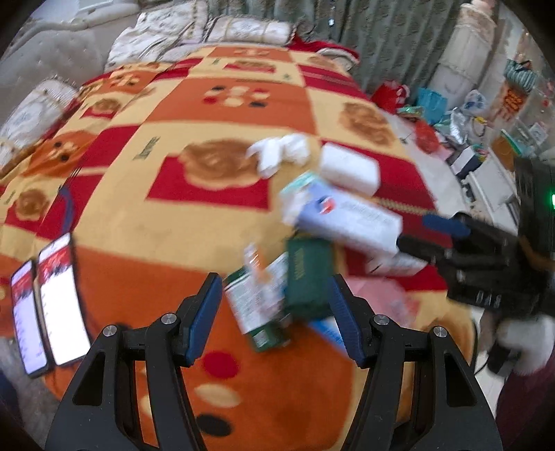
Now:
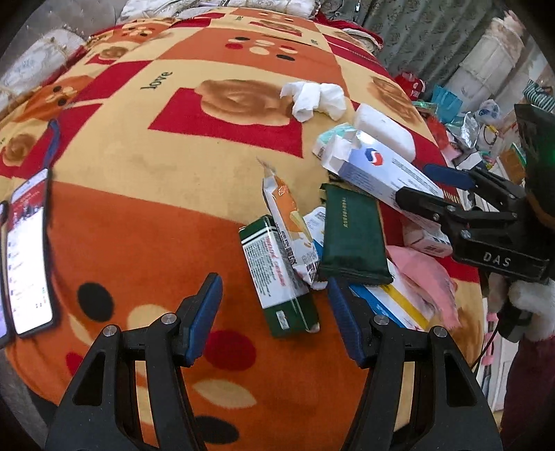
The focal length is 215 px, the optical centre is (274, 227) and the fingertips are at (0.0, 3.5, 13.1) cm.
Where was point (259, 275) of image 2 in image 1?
[238, 310]
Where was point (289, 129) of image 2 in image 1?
[258, 186]
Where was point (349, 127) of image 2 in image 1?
[310, 176]
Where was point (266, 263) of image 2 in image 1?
[245, 301]
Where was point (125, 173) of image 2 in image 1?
[132, 238]
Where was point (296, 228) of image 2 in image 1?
[265, 277]
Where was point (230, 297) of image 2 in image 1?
[219, 327]
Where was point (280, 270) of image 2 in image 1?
[253, 306]
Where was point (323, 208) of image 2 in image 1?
[287, 254]
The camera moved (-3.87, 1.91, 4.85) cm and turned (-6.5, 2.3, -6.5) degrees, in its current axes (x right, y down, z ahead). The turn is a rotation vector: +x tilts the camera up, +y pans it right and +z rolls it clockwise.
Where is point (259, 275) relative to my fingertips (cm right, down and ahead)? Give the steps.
Match in image 1: (238, 310)
Lens distortion: too large to triangulate
Estimated depth ≈ 13.0 cm
Right of the camera = (x - centre x) * depth / focal length = (259 - 274) * 13.0 / 215 = -0.9 cm
Down from the camera = (y - centre y) * depth / focal length = (275 - 227) * 13.0 / 215 = 2.9 cm
Offset = (right, down, depth) - fingertips = (-0.9, 2.9, 13.0) - (0.0, 3.5, 13.1) = (-0.9, -0.6, -0.1) cm
Would closing now pinch that exact spot? yes
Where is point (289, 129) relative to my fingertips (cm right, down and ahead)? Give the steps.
Match in image 1: (258, 186)
Lens distortion: small
With the camera's turn undone = (258, 186) rotated by (6.5, -2.3, 6.5) degrees = (255, 158)
Parallax in x = 255 - 289 = -34 px
Pixels from centre = 255 - 274 = -19 px
Depth = (focal length * move right - pixels from centre * move ahead) / parallax = (215 * (-3.87) - (-19) * 4.85) / (-34) = (-832.05 - (-92.15)) / (-34) = -739.9 / (-34) = 21.8 cm
Right of the camera ≈ 1.6 cm
Down from the camera ≈ -10.8 cm
Offset = (right, down, depth) - fingertips = (1.6, -10.8, 21.8) - (0.0, 3.5, 13.1) = (1.6, -14.3, 8.7) cm
Would closing now pinch that exact spot? no
